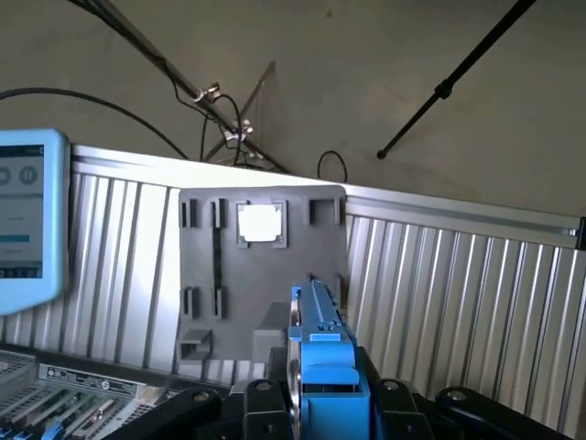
Please determine how far apart the spot at pixel (204, 370) and the light blue tablet near (28, 221) are.
1) 0.285 m
2) 0.752 m
3) 0.463 m
1)
The light blue tablet near (28, 221) — depth?
1) 0.437 m
2) 0.802 m
1)
Ranking the spot at pixel (443, 248) and the spot at pixel (413, 180) by distance from the camera, which comes out farther?
1) the spot at pixel (443, 248)
2) the spot at pixel (413, 180)
2)
how far away is the spot at pixel (433, 174) from the camera in this shot
1) 0.816 m
2) 0.347 m
3) 1.253 m
4) 0.532 m
3)
Looking at this photo, is the spot at pixel (77, 68) farther from the camera than the spot at pixel (445, 294)?
1) No
2) Yes
2)
